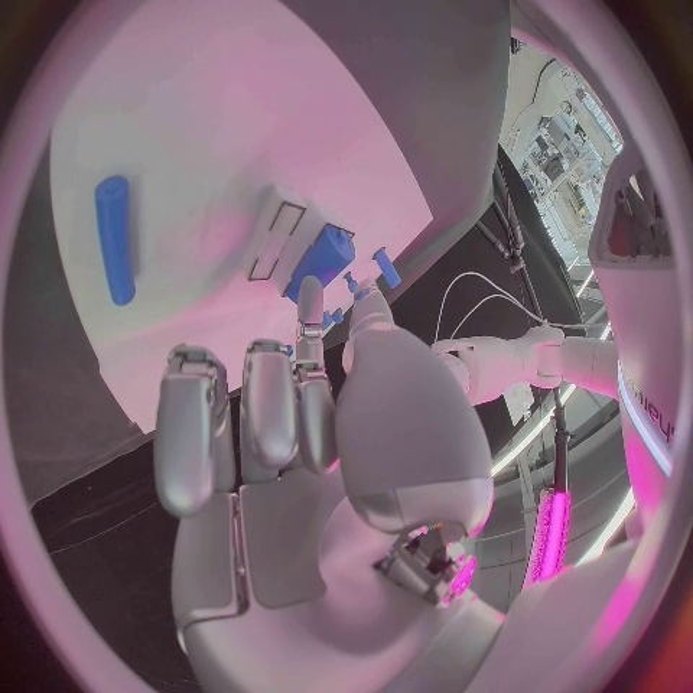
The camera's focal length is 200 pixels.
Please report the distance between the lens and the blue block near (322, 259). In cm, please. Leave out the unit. 12.8
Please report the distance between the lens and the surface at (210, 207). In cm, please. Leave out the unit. 7.6
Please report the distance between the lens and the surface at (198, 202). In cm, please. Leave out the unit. 7.0
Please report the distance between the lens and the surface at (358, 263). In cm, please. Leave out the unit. 24.2
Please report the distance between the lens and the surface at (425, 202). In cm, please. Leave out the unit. 21.2
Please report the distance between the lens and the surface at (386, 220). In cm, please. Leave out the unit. 19.6
